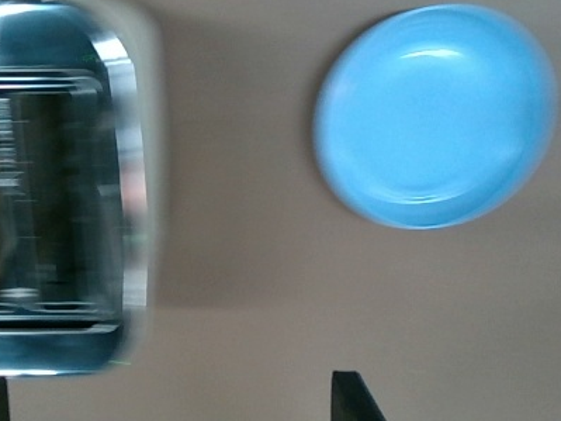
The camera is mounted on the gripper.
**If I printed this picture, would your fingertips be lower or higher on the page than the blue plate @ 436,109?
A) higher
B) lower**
B)

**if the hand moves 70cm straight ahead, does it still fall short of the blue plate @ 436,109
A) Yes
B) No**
B)

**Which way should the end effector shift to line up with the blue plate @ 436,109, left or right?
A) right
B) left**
A)

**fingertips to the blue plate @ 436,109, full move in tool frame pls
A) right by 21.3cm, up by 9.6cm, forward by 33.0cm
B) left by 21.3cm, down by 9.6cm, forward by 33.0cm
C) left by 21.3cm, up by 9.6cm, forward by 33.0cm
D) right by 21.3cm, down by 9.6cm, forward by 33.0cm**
A)

